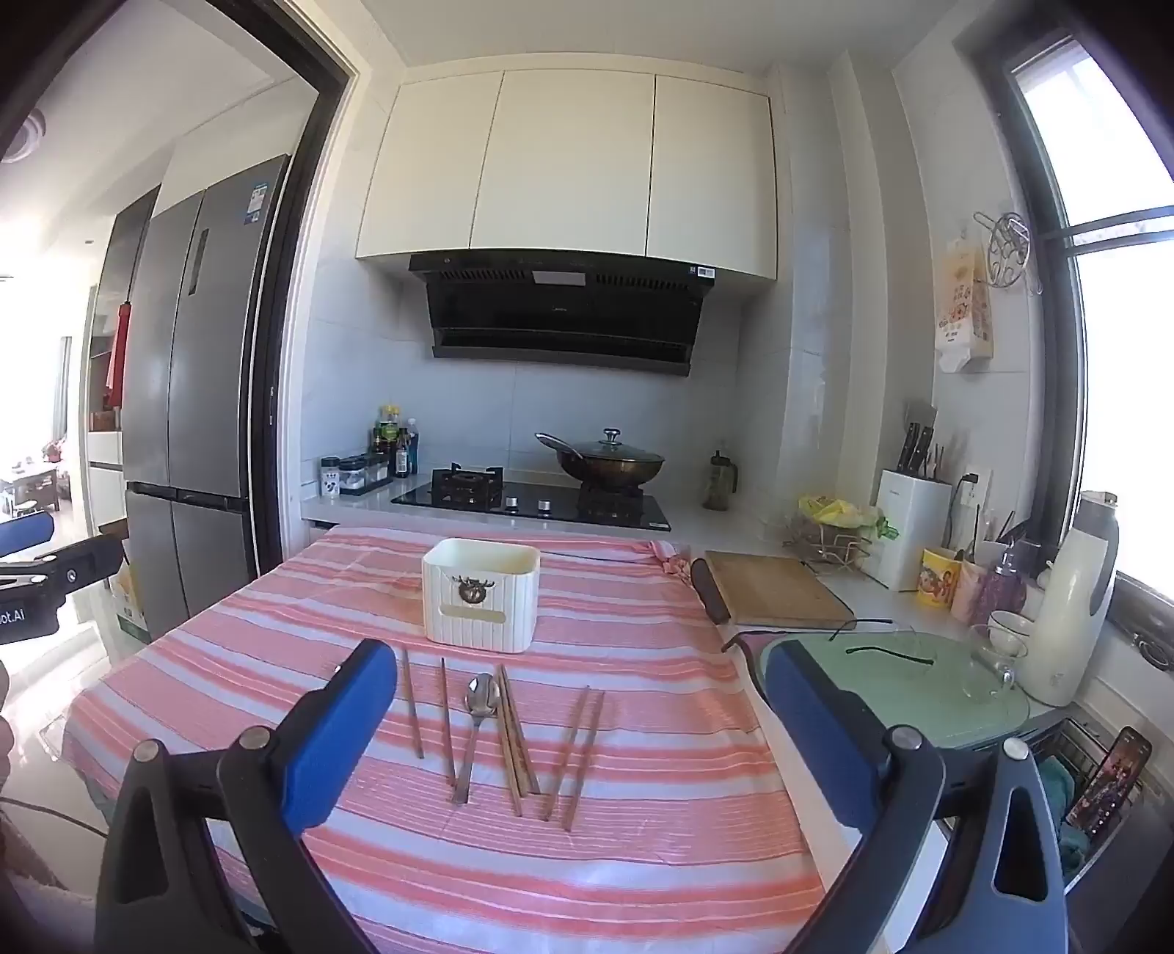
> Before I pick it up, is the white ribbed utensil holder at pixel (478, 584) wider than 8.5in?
no
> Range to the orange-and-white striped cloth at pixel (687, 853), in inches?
~11.7in
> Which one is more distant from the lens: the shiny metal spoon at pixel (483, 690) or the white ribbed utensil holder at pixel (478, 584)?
the white ribbed utensil holder
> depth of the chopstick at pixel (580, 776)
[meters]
~0.396m
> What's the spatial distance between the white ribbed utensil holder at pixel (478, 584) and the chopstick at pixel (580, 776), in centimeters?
~29.4cm
